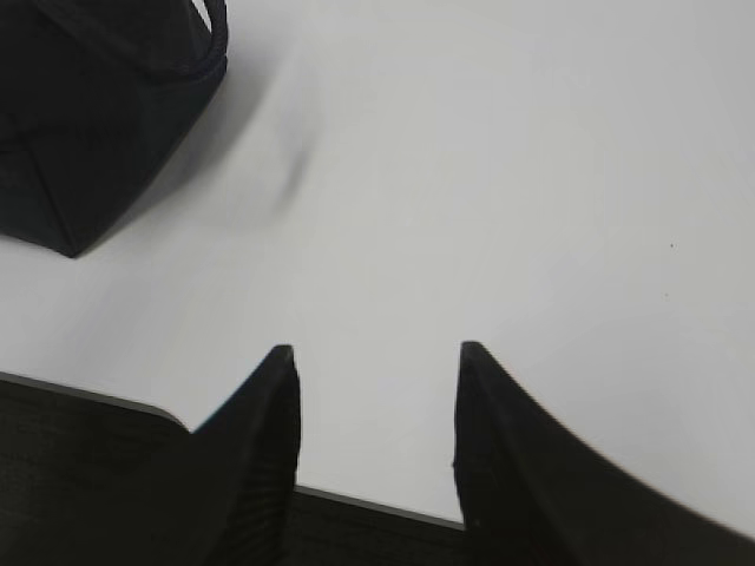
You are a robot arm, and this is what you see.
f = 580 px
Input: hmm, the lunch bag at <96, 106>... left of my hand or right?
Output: Left
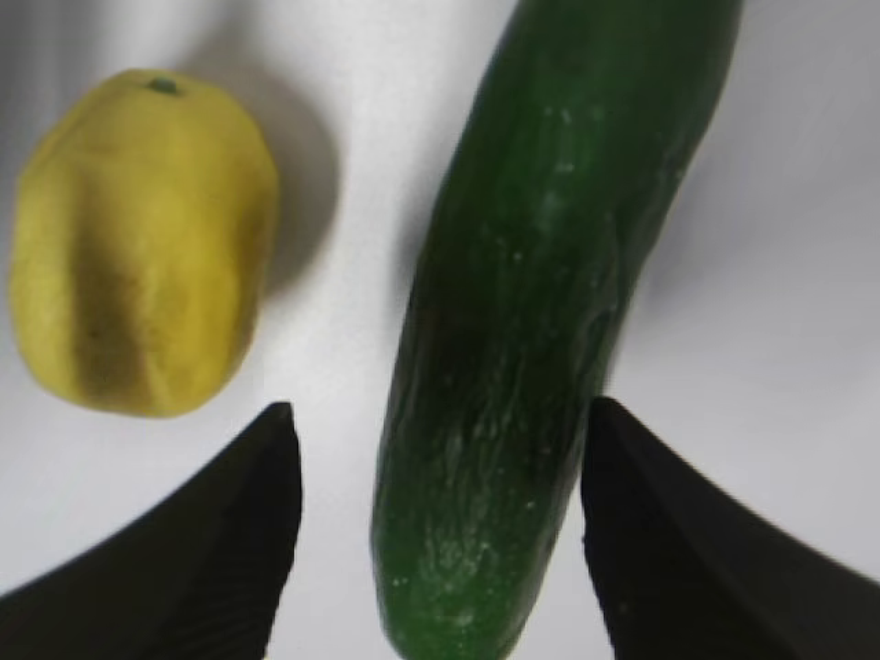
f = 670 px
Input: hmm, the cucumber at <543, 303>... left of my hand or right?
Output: Right
